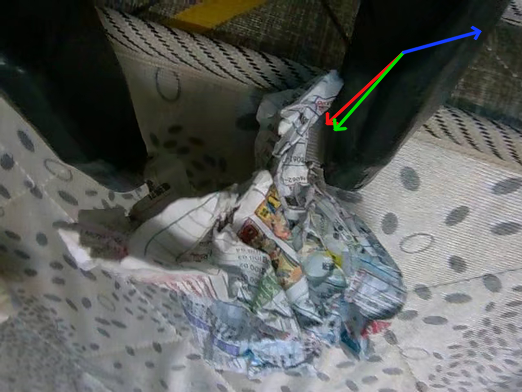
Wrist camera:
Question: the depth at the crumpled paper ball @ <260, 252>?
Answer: 7.8 centimetres.

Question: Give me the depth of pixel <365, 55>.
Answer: 6.7 centimetres.

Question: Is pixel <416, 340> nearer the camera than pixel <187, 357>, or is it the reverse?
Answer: Pixel <416, 340>.

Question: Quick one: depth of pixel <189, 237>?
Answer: 6.7 centimetres.

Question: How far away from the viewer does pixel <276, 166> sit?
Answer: 7.7 centimetres.

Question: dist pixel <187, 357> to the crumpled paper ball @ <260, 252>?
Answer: 13.0 centimetres.

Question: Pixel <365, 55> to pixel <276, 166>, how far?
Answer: 2.9 centimetres.

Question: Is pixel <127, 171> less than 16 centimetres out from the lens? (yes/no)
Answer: Yes.

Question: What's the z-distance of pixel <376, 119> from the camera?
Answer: 6.4 centimetres.

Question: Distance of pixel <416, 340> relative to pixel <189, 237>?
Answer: 11.9 centimetres.

